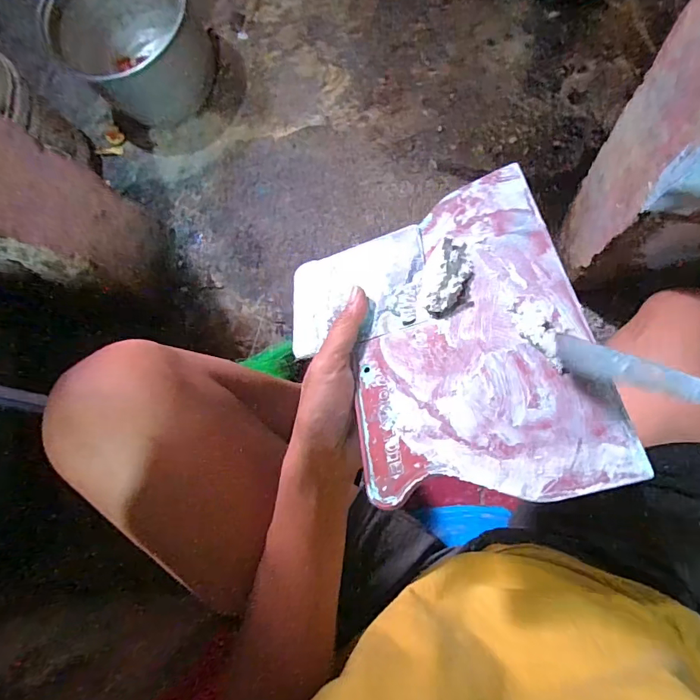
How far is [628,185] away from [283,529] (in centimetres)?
44.9

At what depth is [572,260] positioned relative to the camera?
62.1 centimetres

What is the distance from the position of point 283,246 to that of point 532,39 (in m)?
0.560

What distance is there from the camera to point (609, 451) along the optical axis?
0.198 m

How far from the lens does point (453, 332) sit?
0.270 m

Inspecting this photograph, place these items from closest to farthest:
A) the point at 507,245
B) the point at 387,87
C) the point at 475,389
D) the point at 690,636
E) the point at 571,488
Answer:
the point at 571,488
the point at 475,389
the point at 507,245
the point at 690,636
the point at 387,87

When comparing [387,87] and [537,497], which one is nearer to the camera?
[537,497]

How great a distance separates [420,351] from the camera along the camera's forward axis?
278 mm

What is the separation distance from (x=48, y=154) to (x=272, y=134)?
0.368m

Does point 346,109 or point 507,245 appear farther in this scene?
point 346,109

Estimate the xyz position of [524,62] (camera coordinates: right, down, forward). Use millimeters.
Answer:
(307, -493, 776)

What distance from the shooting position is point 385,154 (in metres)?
0.778

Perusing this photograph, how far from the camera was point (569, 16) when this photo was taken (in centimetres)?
77.3

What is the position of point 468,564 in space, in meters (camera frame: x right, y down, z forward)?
(0.098, 0.176, 0.350)

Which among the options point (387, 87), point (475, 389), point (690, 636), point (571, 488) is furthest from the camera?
point (387, 87)

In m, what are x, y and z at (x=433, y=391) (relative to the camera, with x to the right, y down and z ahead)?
(0.051, 0.026, 0.261)

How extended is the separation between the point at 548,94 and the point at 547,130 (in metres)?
0.065

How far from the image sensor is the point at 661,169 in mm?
363

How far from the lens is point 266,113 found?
84.2 centimetres

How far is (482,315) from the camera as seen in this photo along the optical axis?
0.863ft

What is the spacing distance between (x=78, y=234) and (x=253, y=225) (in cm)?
26.5

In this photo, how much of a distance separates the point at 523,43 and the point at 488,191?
2.222 ft

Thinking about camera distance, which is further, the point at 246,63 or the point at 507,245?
the point at 246,63
